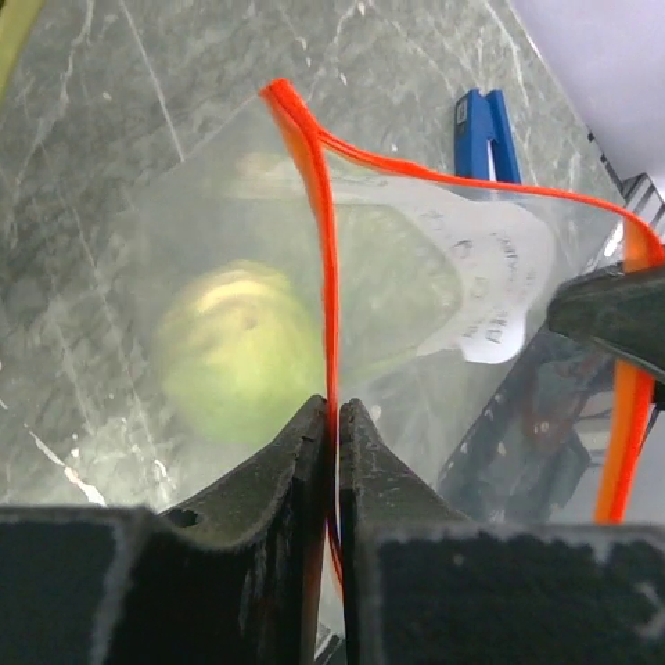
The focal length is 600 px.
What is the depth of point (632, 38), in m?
0.624
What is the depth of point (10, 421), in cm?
31.0
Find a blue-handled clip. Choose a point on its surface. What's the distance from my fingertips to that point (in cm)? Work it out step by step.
Where the fingertips would meet: at (334, 406), depth ≈ 14.9 cm
Blue-handled clip: at (484, 146), depth ≈ 51.9 cm
Ahead = object depth - fingertip depth = 51.9 - 14.9 = 37.0 cm
Right of the fingertips ≈ 11.5 cm
Down from the fingertips ≈ -18.3 cm
Total distance = √(ahead² + right² + down²) = √(37.0² + 11.5² + (-18.3)²) = 42.9 cm
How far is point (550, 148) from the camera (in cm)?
61.6
